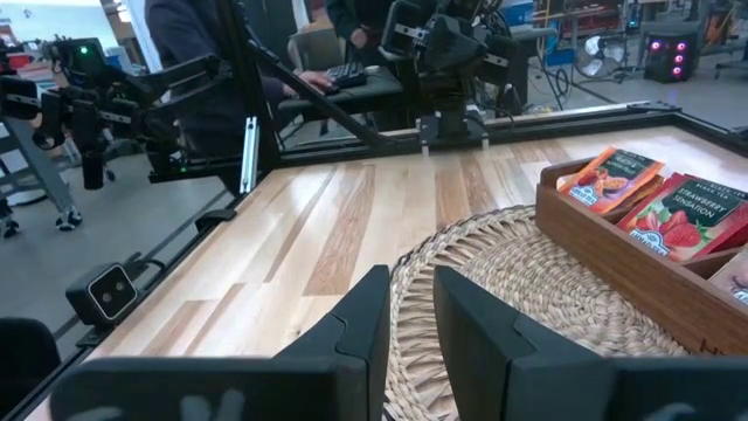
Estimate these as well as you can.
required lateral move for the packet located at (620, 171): right
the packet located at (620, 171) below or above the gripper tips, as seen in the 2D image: above
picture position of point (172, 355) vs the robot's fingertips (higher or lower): lower
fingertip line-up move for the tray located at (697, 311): 192 mm to the right, 86 mm down
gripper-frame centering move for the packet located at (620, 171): 214 mm to the right, 30 mm down
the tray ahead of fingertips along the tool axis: 104 mm
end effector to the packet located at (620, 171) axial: 242 mm
